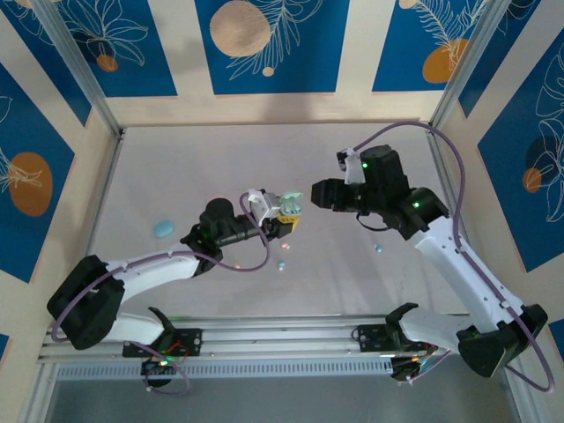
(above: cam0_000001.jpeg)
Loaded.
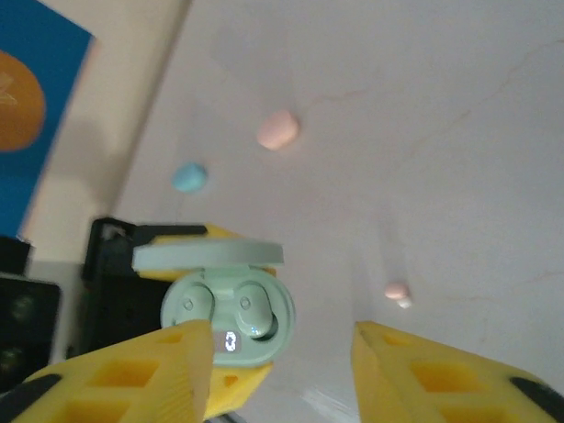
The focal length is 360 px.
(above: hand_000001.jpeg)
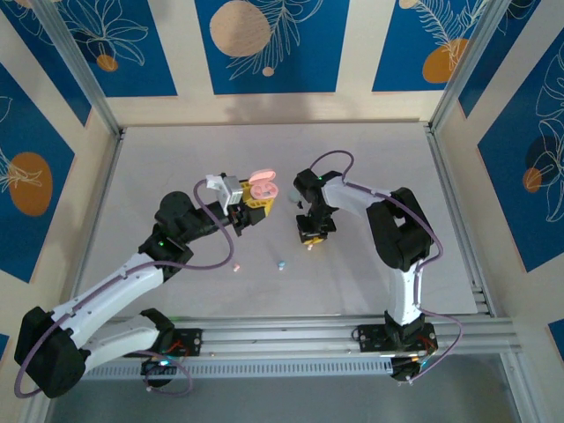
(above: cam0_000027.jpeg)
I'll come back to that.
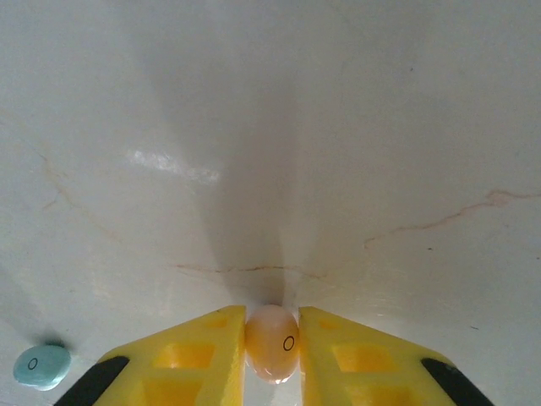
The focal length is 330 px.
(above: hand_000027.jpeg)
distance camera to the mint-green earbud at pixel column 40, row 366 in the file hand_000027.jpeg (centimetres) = 13
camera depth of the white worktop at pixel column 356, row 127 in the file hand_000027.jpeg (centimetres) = 7
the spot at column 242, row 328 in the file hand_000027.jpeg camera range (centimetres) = 8
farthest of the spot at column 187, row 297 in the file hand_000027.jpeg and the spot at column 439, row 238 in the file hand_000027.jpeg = spot at column 187, row 297 in the file hand_000027.jpeg
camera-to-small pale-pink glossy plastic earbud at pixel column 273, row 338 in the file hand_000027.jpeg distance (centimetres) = 8
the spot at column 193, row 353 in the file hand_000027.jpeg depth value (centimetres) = 7
